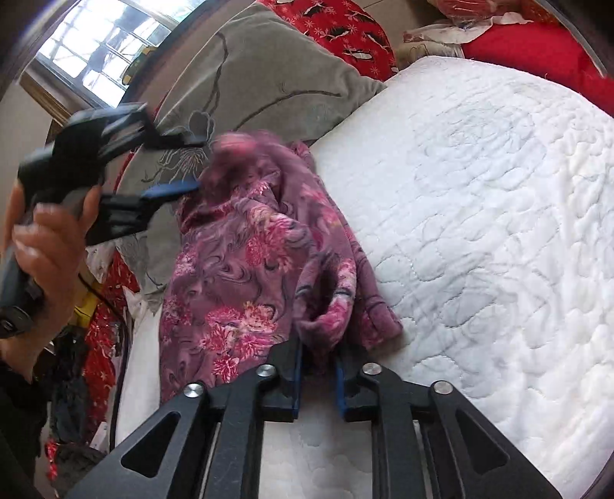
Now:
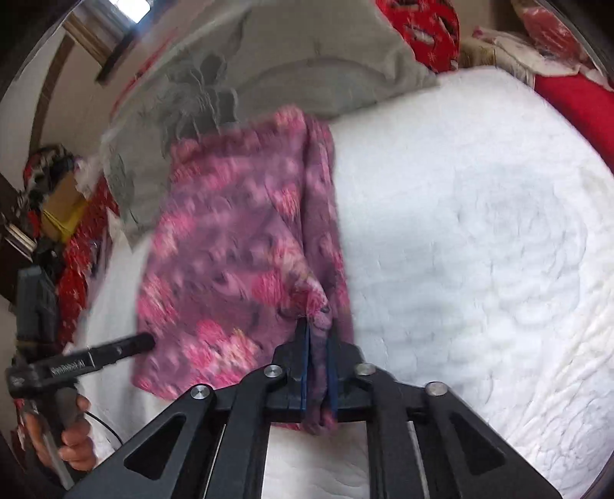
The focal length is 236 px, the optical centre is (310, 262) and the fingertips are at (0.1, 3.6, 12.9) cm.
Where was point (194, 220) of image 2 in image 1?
[202, 241]
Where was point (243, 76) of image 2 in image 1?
[229, 128]
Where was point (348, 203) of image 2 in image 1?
[339, 183]
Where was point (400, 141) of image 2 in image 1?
[365, 132]
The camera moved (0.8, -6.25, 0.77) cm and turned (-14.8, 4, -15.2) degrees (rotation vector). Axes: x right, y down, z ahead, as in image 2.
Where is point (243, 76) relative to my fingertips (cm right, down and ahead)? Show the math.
In image 1: (229, 128)
Lens distortion: too large to triangulate
Depth ≈ 19.8 cm
Right of the camera ≈ -7.6 cm
Down from the camera ≈ -21.0 cm
Offset = (right, down, depth) − fingertips = (-7.6, -21.0, 19.8) − (0.1, 3.6, 12.9) = (-7.7, -24.6, 6.9) cm
Between the fingers? no
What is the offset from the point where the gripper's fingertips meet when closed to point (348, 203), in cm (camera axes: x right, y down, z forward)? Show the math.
In image 1: (339, 183)
Lens distortion: small
Corrected for the turn = (339, 183) rotated by (14.8, -4, 15.2) degrees = (356, 119)
Disparity in y = 119 − 203 = -84 px
Pixels from centre = 119 − 262 = -143 px
Depth = (focal length × move down − pixels from centre × move ahead) / disparity = (236 × (-6.25) − (-143) × 0.77) / (-84) = (-1475 − (-110.11)) / (-84) = -1364.89 / (-84) = 16.2 cm
Right of the camera = (x − centre x) × depth / focal length = (348 − 310) × 16.2 / 236 = 2.6 cm
Down from the camera = (y − centre y) × depth / focal length = (203 − 262) × 16.2 / 236 = -4.0 cm
Offset = (right, down, depth) − fingertips = (2.6, -4.0, 16.2) − (0.1, 3.6, 12.9) = (2.5, -7.6, 3.3) cm
Between the fingers? no
